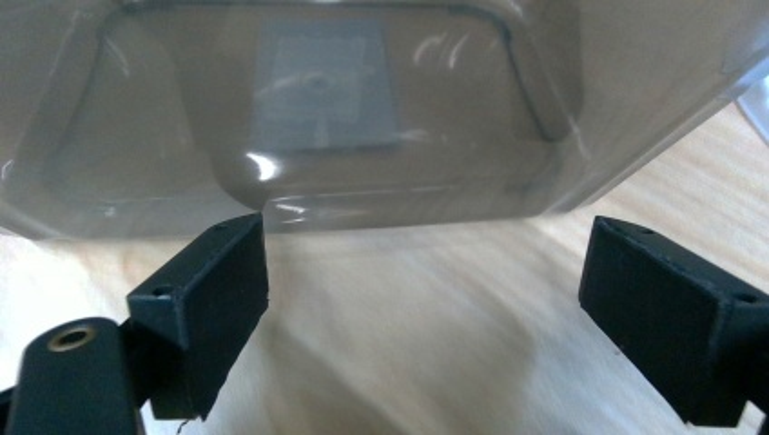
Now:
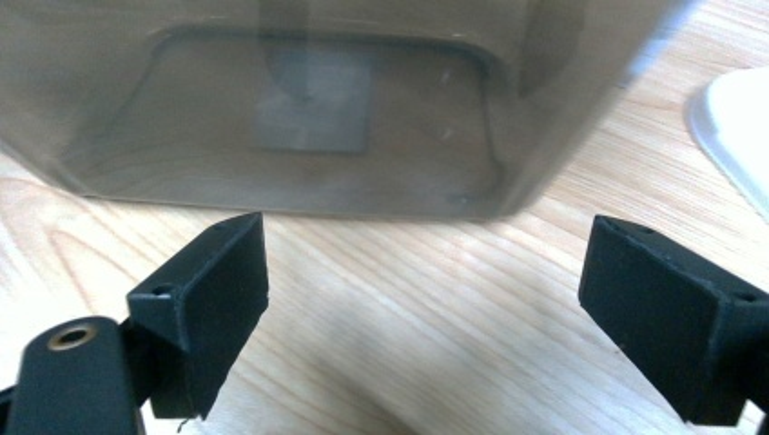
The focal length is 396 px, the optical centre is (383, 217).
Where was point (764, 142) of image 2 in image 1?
out of view
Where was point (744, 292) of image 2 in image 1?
on the gripper
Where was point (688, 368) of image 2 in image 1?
on the gripper
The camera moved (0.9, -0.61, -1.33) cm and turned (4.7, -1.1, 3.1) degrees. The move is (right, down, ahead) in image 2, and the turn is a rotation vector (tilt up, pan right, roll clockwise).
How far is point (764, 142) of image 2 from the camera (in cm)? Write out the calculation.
Same point in image 1: out of view, so can't triangulate
Estimated depth ≈ 17.5 cm
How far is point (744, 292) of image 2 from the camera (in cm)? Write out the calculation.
Same point in image 1: it moves with the camera, so can't triangulate
Estimated depth ≈ 6.0 cm
